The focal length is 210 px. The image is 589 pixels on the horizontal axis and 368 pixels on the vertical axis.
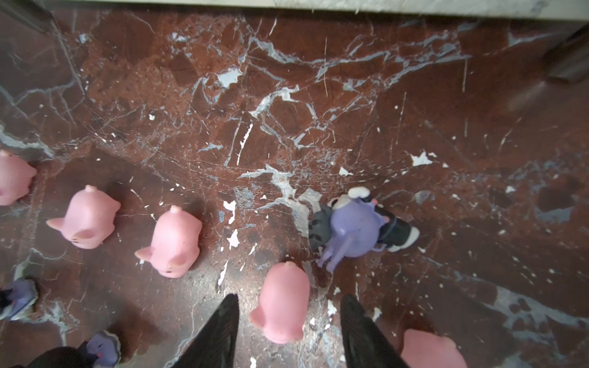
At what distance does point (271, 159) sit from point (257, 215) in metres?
0.041

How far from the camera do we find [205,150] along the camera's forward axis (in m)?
0.171

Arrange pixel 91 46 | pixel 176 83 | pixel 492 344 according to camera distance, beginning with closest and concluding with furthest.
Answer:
pixel 492 344, pixel 176 83, pixel 91 46

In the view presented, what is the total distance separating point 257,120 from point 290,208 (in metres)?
0.070

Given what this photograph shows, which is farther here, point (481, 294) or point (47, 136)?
point (47, 136)

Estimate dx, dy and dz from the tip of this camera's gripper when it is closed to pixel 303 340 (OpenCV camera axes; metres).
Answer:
(0.013, 0.049, 0.048)

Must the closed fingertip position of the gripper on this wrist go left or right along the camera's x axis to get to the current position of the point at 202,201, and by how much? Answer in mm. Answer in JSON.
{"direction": "left", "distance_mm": 66}

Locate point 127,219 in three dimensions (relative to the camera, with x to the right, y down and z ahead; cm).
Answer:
(-13.8, 2.7, 18.0)

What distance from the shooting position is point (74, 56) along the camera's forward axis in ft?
0.694

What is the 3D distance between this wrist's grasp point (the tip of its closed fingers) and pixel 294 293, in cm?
3.2

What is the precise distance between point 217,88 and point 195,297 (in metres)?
0.159

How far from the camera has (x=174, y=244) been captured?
0.466ft

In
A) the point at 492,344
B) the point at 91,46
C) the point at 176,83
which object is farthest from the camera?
the point at 91,46

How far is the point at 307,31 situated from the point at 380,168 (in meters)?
0.115

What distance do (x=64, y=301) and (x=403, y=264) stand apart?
28.4 centimetres

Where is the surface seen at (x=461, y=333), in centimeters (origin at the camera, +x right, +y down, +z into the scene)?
(10.5, 8.3, 12.4)

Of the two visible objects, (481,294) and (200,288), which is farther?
(200,288)

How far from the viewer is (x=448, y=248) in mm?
130

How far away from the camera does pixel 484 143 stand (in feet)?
0.432

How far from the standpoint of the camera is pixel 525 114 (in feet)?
0.422

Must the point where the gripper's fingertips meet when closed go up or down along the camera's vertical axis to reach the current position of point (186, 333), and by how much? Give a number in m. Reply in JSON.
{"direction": "down", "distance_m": 0.056}

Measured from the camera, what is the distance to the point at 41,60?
221 mm

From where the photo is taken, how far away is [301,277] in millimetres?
128

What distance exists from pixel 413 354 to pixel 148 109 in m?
0.257

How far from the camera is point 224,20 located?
180 millimetres

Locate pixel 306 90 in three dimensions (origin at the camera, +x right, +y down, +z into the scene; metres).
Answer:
(0.015, -0.068, 0.159)

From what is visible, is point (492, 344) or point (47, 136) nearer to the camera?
point (492, 344)
